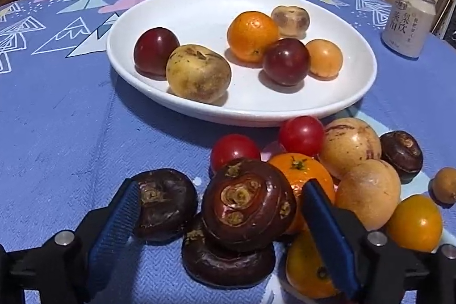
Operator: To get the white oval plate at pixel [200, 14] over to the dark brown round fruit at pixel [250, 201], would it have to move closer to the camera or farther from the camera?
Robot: Closer
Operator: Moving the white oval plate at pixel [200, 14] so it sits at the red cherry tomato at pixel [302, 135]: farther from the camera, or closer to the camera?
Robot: Closer
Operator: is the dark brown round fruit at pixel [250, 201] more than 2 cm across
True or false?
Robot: True
